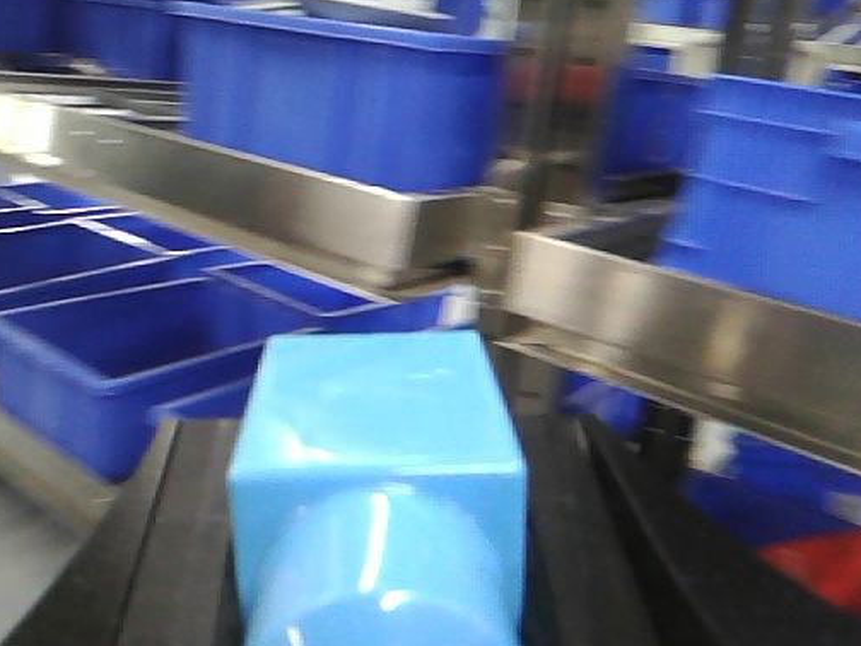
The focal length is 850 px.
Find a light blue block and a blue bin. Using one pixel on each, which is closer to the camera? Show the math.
Light blue block: pixel (380, 469), depth ≈ 8.9 cm
Blue bin: pixel (357, 101), depth ≈ 82.4 cm
Depths: 8.9 < 82.4
Closer: light blue block
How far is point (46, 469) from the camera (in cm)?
122.5
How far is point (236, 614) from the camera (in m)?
0.087
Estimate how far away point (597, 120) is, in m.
0.768
